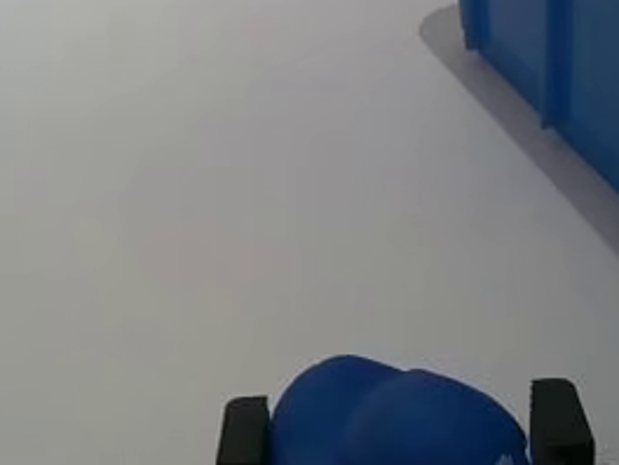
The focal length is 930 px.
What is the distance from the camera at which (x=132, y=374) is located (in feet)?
0.66

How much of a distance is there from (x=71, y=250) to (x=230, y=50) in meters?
0.09

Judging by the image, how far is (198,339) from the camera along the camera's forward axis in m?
0.21

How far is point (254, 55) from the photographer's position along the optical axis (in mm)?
284

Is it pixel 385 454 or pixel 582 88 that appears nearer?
pixel 385 454

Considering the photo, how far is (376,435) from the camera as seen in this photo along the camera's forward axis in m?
0.15

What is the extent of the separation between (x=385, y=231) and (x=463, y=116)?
0.05 meters

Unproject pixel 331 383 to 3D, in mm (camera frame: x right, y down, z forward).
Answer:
(4, 26, 168)

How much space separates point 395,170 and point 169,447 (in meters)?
0.09

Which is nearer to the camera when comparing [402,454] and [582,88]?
[402,454]

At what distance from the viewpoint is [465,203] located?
0.743 ft

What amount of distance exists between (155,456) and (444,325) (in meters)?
0.07

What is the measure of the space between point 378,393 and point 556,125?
0.11 meters

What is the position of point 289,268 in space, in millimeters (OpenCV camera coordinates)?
(-4, 8, 219)

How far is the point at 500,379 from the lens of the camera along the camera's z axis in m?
0.19

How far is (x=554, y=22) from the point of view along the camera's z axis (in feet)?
0.70

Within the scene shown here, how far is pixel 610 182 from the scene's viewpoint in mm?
222

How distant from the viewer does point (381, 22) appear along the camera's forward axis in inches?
11.39

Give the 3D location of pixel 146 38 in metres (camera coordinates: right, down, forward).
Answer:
(-0.053, -0.063, 0.298)
